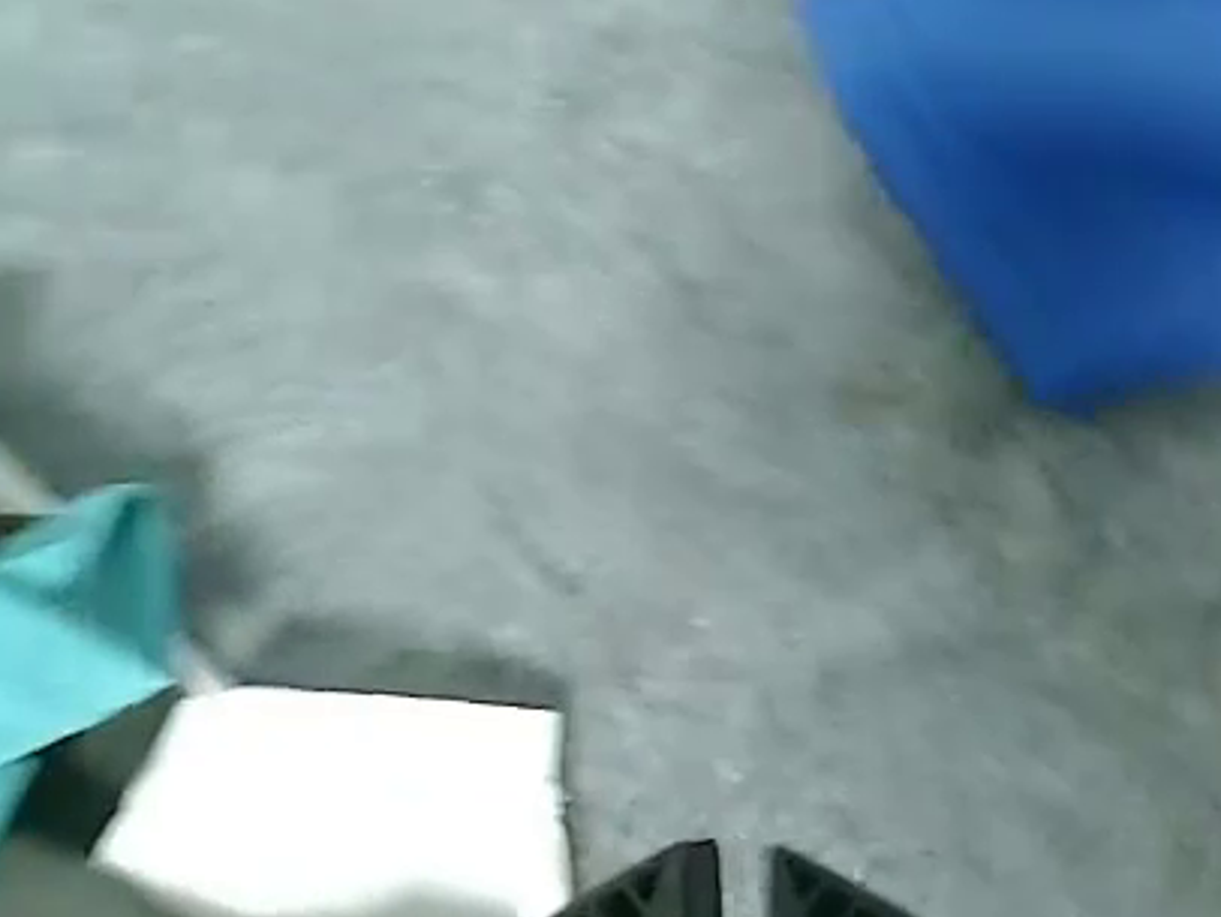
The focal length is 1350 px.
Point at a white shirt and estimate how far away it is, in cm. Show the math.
Pixel: (341, 813)
Endpoints: (112, 821), (567, 859)
Size in pixels = sqrt((567 - 112)^2 + (859 - 821)^2) = 457 px
True size: about 7.8 cm
Depth = focal length * true size / size in pixels = 1350 * 7.8 / 457 = 23.0 cm
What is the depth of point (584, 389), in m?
0.261
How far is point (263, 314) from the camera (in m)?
0.270
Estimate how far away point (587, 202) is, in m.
0.263
